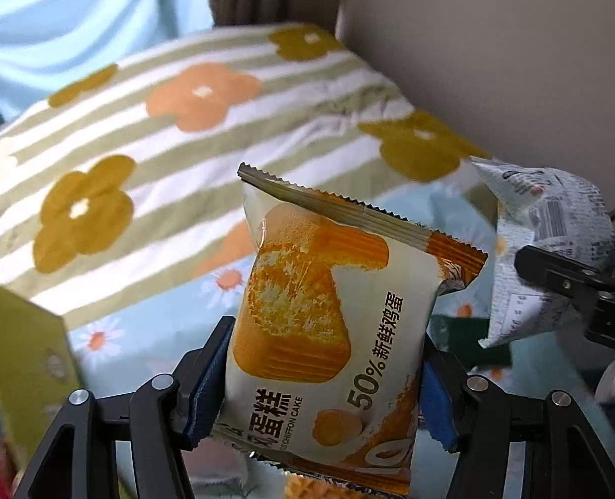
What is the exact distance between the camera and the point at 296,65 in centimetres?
73.7

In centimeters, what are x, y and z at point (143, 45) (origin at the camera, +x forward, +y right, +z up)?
(91.6, -68.6, 83.2)

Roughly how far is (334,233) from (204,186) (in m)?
0.50

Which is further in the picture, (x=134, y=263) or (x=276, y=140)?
(x=276, y=140)

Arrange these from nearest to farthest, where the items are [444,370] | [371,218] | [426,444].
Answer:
[444,370] → [371,218] → [426,444]

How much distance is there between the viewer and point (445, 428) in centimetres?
6.5

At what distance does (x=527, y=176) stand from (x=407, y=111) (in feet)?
1.96

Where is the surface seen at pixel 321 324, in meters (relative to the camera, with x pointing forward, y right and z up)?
(0.090, 0.004, -0.023)

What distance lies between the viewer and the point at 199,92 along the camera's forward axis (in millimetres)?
658

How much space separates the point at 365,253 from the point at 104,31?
1352mm

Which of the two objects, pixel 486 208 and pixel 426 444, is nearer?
pixel 426 444

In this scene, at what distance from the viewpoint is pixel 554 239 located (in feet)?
0.40

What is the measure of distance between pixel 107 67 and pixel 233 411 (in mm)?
1068

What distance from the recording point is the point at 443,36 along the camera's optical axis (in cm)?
63.6

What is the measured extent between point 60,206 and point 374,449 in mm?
705

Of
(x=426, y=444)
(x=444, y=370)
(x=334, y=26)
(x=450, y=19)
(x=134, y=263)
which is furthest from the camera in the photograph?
(x=334, y=26)

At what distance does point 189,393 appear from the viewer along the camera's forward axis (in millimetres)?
70

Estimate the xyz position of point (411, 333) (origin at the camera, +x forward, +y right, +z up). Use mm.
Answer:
(93, 34, -28)

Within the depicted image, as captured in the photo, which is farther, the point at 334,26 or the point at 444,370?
the point at 334,26

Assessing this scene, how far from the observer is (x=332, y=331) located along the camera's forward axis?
9.0 cm

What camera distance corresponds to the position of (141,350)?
23.4cm

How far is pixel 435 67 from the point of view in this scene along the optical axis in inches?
28.38

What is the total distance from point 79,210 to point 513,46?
3.344 feet
